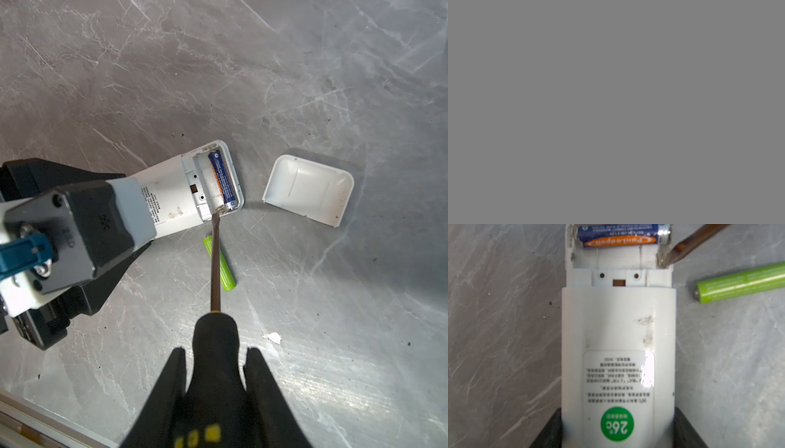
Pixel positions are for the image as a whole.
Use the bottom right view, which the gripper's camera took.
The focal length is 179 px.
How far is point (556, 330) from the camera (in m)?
0.118
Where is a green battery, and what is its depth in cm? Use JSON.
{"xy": [754, 280], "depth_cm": 7.7}
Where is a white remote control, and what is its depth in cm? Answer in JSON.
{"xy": [618, 340], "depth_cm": 8.0}
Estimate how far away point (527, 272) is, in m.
0.124
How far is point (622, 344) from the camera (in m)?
0.080
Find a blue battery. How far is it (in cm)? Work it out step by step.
Position in the image: (621, 235)
Edge pixels: (577, 236), (670, 231)
Size in the image = √((670 - 577)² + (236 - 231)²) = 93 px
True size ≈ 4.4 cm
Depth = focal length × true size / size in the image = 179 × 4.4 / 93 = 8.5 cm
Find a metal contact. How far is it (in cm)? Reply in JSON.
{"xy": [662, 258], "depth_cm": 8.8}
